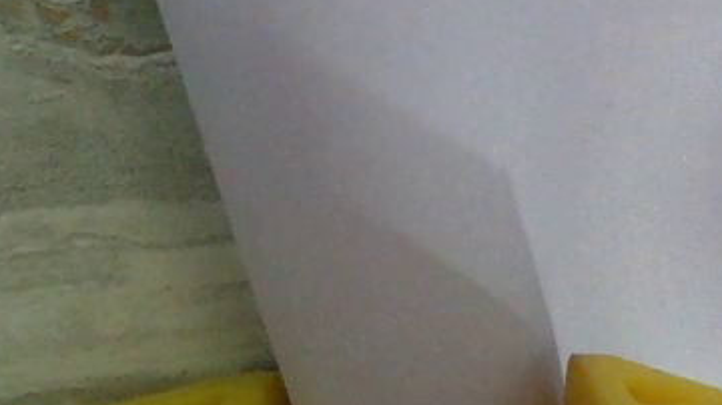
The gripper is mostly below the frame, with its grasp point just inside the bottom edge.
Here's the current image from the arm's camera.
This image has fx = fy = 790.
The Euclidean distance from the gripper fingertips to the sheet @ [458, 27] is 4.4 cm.
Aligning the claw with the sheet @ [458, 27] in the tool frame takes 0.4 cm to the right and 4.2 cm up.
